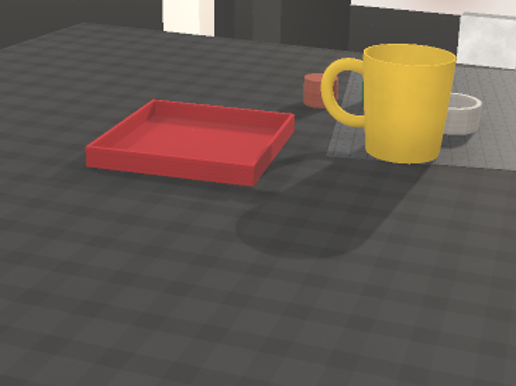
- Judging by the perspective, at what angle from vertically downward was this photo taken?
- 66°
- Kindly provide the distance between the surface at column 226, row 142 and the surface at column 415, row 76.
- 16.1 centimeters
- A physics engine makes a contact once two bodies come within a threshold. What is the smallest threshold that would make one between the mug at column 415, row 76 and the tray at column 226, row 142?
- 3.1 centimeters
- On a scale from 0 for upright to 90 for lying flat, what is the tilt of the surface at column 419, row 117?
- 5°
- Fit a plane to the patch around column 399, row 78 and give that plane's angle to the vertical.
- 3°
